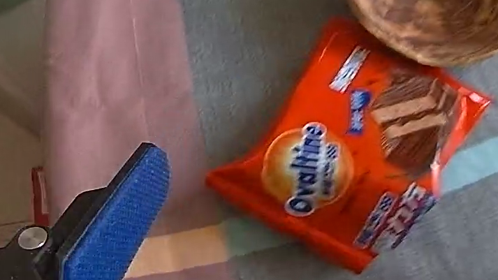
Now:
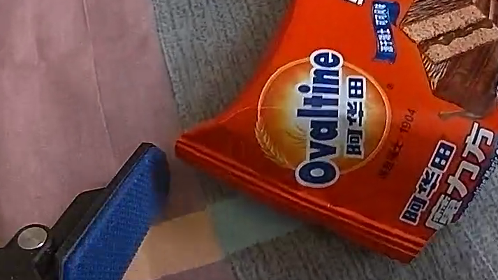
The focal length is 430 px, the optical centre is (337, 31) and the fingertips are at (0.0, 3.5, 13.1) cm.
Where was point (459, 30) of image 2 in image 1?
[413, 115]
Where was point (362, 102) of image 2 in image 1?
[335, 161]
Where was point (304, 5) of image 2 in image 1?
[303, 88]
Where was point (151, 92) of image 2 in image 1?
[188, 138]
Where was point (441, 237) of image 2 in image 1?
[384, 260]
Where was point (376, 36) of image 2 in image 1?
[350, 116]
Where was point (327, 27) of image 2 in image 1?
[317, 106]
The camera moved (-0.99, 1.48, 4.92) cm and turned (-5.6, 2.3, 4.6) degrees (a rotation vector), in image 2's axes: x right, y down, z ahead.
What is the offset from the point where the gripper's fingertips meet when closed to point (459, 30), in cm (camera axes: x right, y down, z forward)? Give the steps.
Same point in image 1: (413, 115)
Lens distortion: small
Corrected for the turn = (413, 115) rotated by (5.6, -2.3, -4.6) degrees = (399, 66)
Parallax in x = 399 - 459 = -60 px
Pixels from centre = 399 - 337 = 62 px
Depth = (focal length * move right - pixels from centre * move ahead) / parallax = (430 * (-0.99) - 62 * 4.92) / (-60) = (-425.7 - 305.04) / (-60) = -730.74 / (-60) = 12.2 cm
Right of the camera = (x - centre x) * depth / focal length = (459 - 337) * 12.2 / 430 = 3.5 cm
Down from the camera = (y - centre y) * depth / focal length = (30 - 31) * 12.2 / 430 = 0.0 cm
Offset = (right, down, depth) - fingertips = (3.5, 0.0, 12.2) - (0.0, 3.5, 13.1) = (3.5, -3.5, -0.9) cm
If I closed now, would that point be between the fingertips? no
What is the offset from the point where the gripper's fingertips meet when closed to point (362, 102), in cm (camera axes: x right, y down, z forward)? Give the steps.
Same point in image 1: (335, 161)
Lens distortion: small
Corrected for the turn = (335, 161) rotated by (5.6, -2.3, -4.6) degrees = (327, 117)
Parallax in x = 327 - 362 = -35 px
Pixels from centre = 327 - 337 = -10 px
Depth = (focal length * move right - pixels from centre * move ahead) / parallax = (430 * (-0.99) - (-10) * 4.92) / (-35) = (-425.7 - (-49.2)) / (-35) = -376.5 / (-35) = 10.8 cm
Right of the camera = (x - centre x) * depth / focal length = (362 - 337) * 10.8 / 430 = 0.6 cm
Down from the camera = (y - centre y) * depth / focal length = (102 - 31) * 10.8 / 430 = 1.8 cm
Offset = (right, down, depth) - fingertips = (0.6, 1.8, 10.8) - (0.0, 3.5, 13.1) = (0.6, -1.7, -2.3) cm
If I closed now, would that point be between the fingertips? no
